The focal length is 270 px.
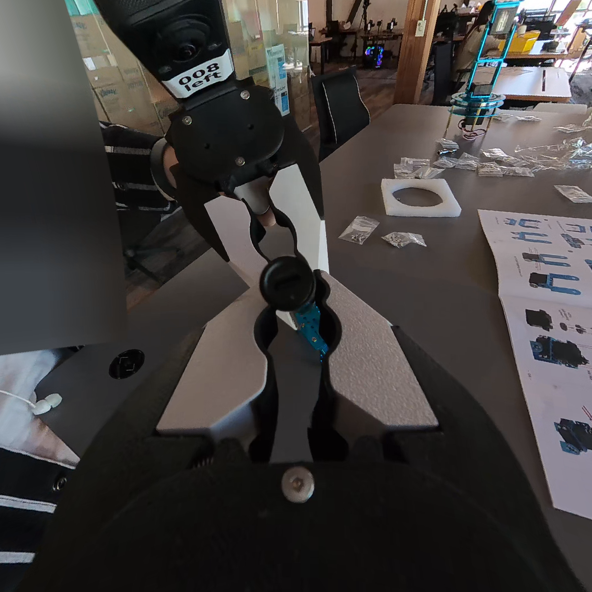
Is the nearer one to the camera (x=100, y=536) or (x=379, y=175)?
(x=100, y=536)

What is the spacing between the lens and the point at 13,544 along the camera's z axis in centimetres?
19.5

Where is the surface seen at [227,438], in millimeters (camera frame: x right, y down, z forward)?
(-15, 32, 61)

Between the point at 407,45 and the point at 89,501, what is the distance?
4.346 m

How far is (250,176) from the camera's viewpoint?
187 millimetres

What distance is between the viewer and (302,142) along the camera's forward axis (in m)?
0.176

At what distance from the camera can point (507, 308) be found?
0.987 ft

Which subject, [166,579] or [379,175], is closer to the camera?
[166,579]

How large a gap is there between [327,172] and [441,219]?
0.272 metres

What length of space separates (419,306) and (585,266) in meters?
0.212

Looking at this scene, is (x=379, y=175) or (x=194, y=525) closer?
(x=194, y=525)

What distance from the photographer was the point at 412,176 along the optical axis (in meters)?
0.546

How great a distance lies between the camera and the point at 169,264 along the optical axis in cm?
214.9

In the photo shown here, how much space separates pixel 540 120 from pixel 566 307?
2.476 feet

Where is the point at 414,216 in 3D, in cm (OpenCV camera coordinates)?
(19.8, -13.3, 44.6)

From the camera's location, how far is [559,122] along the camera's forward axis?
70.6cm

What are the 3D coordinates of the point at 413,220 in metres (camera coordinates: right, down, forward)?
(0.194, -0.125, 0.439)

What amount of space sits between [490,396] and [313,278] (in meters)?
0.231

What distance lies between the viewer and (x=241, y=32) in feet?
8.937

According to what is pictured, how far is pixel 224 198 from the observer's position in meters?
0.177

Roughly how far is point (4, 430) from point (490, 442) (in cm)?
35.6
